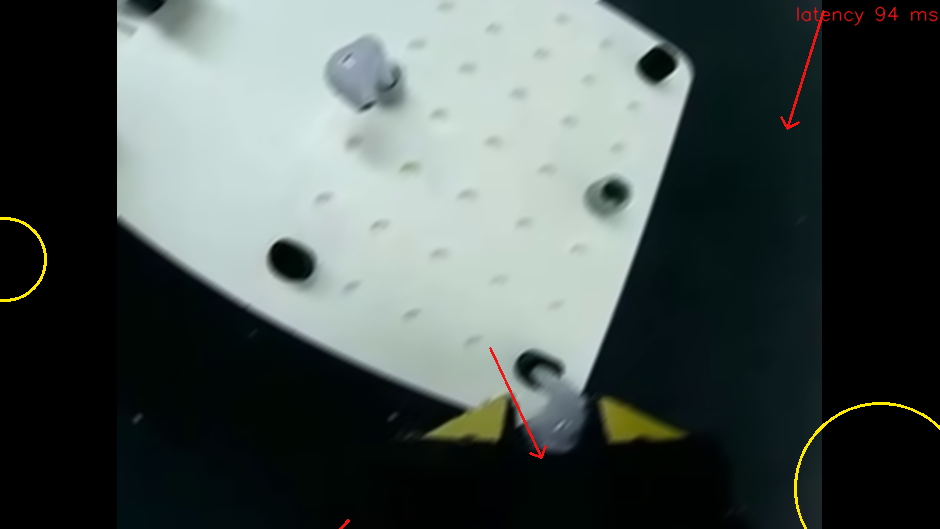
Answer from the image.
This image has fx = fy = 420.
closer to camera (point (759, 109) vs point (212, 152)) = point (212, 152)
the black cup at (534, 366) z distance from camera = 0.120 m
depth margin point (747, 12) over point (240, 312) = 0.040 m
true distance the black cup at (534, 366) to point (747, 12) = 0.220 m
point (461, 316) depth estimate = 0.126 m
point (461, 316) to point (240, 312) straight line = 0.074 m
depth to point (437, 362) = 0.125 m
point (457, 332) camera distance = 0.126 m
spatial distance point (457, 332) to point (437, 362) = 0.011 m
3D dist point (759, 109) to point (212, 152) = 0.234 m
